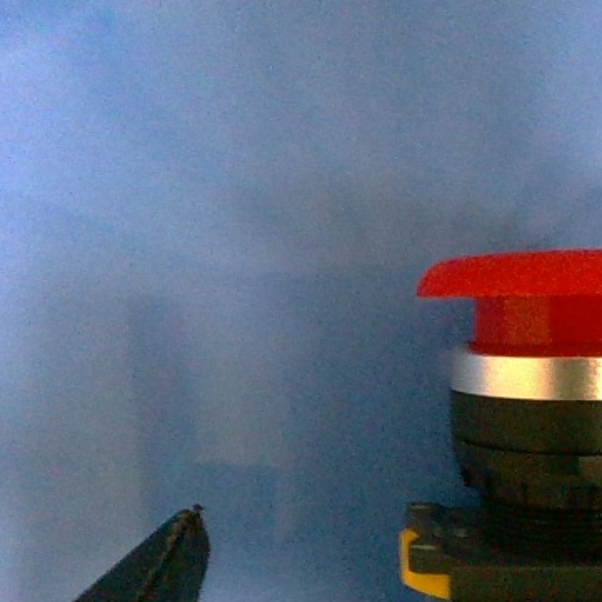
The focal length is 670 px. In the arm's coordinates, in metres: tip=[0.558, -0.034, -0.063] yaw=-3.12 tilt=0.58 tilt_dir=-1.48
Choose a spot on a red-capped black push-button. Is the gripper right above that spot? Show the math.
Red-capped black push-button: at (564, 467)
Going straight down, the gripper lands at: (421, 514)
Error right in the image ≈ 0.015 m
Error up in the image ≈ 0.010 m
Image right, in the arm's axes = (cos(yaw), sin(yaw)) = (cos(-3.12), sin(-3.12)) = (-1.000, -0.022)
Image up, in the arm's axes = (-sin(yaw), cos(yaw)) = (0.022, -1.000)
Move = error right × image right + error up × image up = 0.015 × (-1.000, -0.022) + 0.010 × (0.022, -1.000) = (-0.015, -0.010) m
New position = tip + move = (0.558, -0.034) + (-0.015, -0.010) = (0.543, -0.044) m
Length of the move = √((-0.015)² + (-0.010)²) = 0.018 m
Lined up (within 0.02 m)? 0.018 < 0.02, so yes
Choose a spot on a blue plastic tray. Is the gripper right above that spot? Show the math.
Blue plastic tray: at (165, 215)
Going straight down, the gripper lands at: (421, 514)
Error right in the image ≈ -0.046 m
Error up in the image ≈ 0.049 m
Image right, in the arm's axes = (cos(yaw), sin(yaw)) = (cos(-3.12), sin(-3.12)) = (-1.000, -0.022)
Image up, in the arm's axes = (-sin(yaw), cos(yaw)) = (0.022, -1.000)
Move = error right × image right + error up × image up = -0.046 × (-1.000, -0.022) + 0.049 × (0.022, -1.000) = (0.047, -0.048) m
New position = tip + move = (0.558, -0.034) + (0.047, -0.048) = (0.605, -0.082) m
Length of the move = √(0.047² + (-0.048)²) = 0.067 m
Lined up (within 0.02 m)? 0.067 ≥ 0.02, so no
